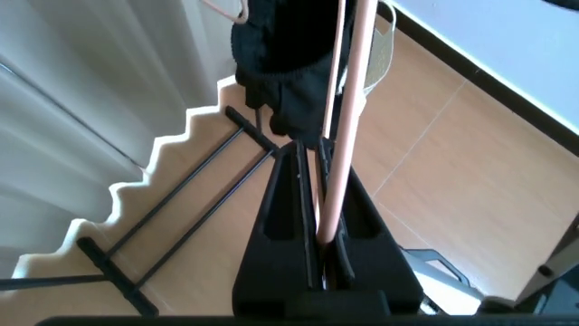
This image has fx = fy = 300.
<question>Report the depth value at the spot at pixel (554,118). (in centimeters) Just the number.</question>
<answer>137</answer>
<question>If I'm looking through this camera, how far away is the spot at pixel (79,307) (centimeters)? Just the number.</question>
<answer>102</answer>
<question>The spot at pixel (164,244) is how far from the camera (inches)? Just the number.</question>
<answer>43</answer>
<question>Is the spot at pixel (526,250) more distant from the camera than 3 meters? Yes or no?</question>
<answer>No.</answer>
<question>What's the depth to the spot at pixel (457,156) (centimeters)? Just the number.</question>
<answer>137</answer>
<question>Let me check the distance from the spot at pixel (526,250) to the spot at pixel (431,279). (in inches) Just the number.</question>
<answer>26</answer>
